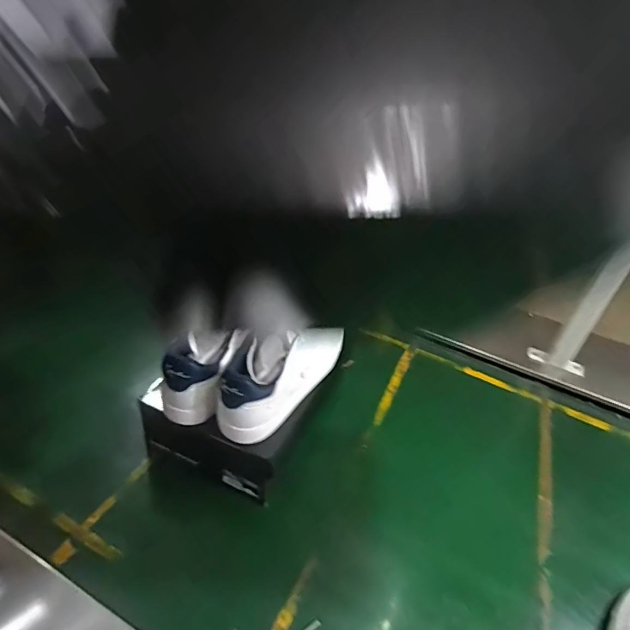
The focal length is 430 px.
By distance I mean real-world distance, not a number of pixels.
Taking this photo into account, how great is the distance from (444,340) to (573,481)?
0.361m

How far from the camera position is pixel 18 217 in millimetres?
326

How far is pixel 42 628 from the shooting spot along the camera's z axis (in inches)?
19.42

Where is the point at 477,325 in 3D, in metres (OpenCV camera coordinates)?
(0.377, 0.023, 0.987)

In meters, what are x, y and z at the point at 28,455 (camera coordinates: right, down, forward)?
(-0.435, 0.213, 0.647)

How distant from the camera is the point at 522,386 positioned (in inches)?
36.17

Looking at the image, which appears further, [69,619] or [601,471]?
[601,471]

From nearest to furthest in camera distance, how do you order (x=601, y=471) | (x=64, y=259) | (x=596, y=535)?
(x=64, y=259), (x=596, y=535), (x=601, y=471)

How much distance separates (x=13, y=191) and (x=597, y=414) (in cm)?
102.6

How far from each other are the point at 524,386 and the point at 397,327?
0.296m

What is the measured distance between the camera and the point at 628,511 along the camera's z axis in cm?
74.7

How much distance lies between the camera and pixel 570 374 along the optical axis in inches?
36.64

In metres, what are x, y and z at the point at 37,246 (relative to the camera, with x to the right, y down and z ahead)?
(-0.242, -0.060, 0.371)

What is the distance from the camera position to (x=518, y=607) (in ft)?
1.880

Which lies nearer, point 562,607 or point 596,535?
point 562,607

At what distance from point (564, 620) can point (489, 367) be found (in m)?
0.482

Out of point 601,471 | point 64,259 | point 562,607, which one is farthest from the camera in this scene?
point 601,471

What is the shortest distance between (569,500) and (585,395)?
0.819 ft

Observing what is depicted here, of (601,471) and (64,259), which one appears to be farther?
(601,471)

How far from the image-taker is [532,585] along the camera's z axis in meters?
0.597

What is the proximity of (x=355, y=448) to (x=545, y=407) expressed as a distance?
415 mm

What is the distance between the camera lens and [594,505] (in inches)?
29.80

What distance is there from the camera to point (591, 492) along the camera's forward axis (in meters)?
0.774
